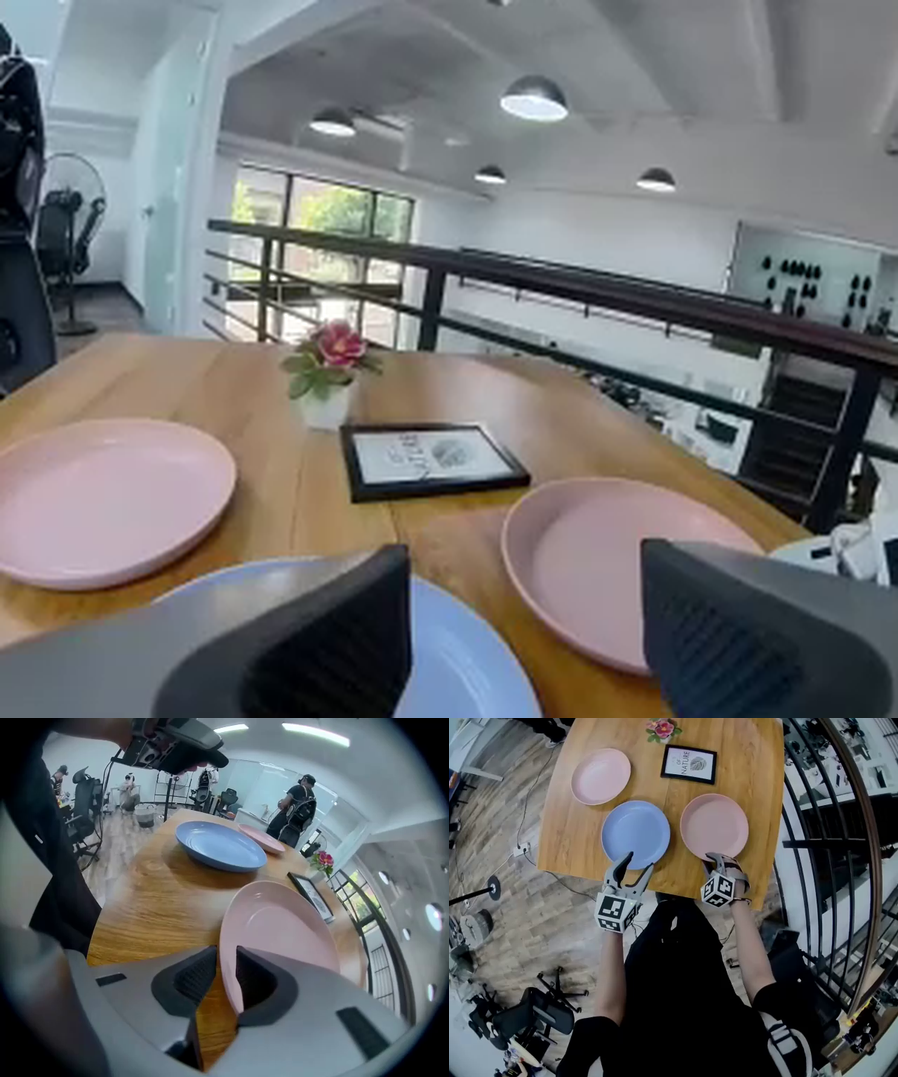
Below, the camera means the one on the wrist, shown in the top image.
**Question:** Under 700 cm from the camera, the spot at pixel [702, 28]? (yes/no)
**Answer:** yes

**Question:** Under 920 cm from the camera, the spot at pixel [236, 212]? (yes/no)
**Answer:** yes

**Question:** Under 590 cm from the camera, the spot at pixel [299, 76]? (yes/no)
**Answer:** yes

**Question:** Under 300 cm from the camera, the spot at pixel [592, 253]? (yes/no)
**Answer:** no

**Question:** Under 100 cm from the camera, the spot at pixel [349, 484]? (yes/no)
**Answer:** yes

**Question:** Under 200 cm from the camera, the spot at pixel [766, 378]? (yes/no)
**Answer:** no

